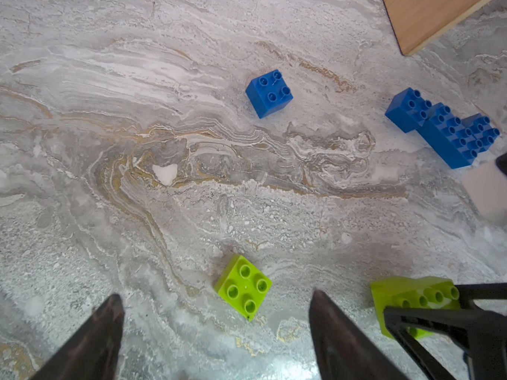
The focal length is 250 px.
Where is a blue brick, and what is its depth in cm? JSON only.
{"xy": [269, 91], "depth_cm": 23.7}
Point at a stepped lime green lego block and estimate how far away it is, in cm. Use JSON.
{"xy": [244, 285], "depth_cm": 19.1}
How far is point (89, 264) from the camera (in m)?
0.189
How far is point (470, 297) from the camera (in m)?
0.195
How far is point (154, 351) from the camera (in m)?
0.184
